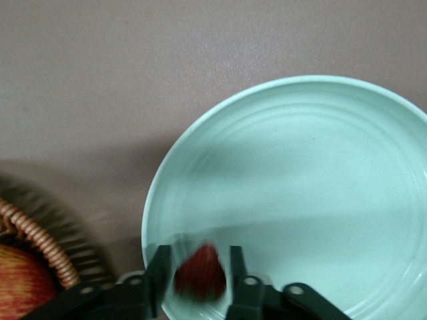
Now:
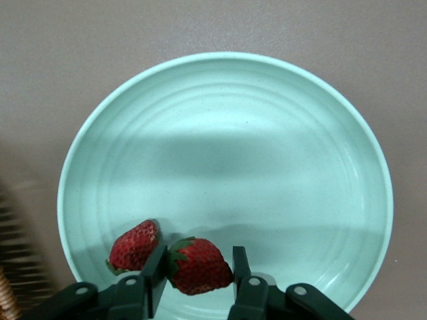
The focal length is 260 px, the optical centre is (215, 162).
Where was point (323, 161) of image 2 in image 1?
[390, 170]
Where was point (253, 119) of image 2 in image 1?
[319, 135]
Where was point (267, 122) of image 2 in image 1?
[333, 136]
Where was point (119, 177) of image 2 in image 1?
[191, 201]
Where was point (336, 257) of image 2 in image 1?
[411, 263]
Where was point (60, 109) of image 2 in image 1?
[130, 141]
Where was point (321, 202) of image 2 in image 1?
[390, 209]
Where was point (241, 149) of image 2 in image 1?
[308, 165]
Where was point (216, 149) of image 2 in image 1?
[284, 166]
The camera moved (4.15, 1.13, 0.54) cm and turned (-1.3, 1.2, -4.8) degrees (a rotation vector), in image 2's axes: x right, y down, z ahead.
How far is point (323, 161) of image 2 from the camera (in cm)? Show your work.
Same point in image 1: (390, 170)
Lens distortion: small
Corrected for the turn = (390, 170) rotated by (1.3, -1.2, 4.8) degrees = (381, 178)
Shift in x = 381 − 323 = 58 px
Pixels from centre = 381 − 215 = 166 px
Depth = (focal length × move right − pixels from centre × move ahead) ÷ shift = (260 × 4.15 − 166 × 0.54) ÷ 58 = (1079 − 89.64) ÷ 58 = 989.36 ÷ 58 = 17.1 cm
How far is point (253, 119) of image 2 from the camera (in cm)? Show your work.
Same point in image 1: (319, 135)
Lens distortion: small
Corrected for the turn = (319, 135) rotated by (1.3, -1.2, 4.8) degrees = (315, 138)
Shift in x = 315 − 253 = 62 px
Pixels from centre = 315 − 215 = 100 px
Depth = (focal length × move right − pixels from centre × move ahead) ÷ shift = (260 × 4.15 − 100 × 0.54) ÷ 62 = (1079 − 54) ÷ 62 = 1025 ÷ 62 = 16.5 cm
